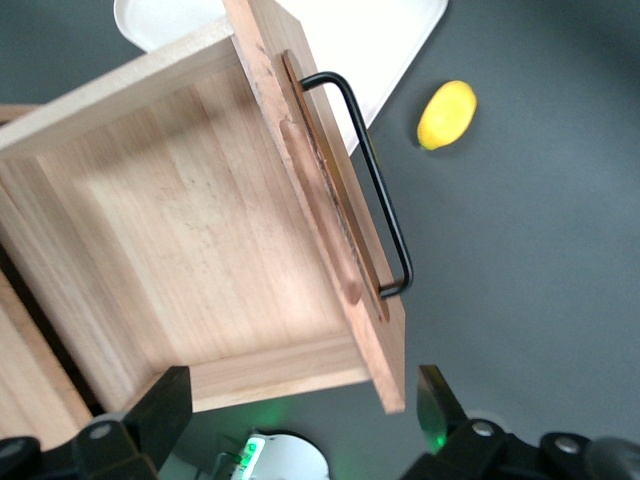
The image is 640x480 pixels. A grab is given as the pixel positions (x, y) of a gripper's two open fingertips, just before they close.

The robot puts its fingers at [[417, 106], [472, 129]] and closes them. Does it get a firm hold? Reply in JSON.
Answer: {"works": true}

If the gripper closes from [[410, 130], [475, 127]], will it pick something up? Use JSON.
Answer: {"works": true}

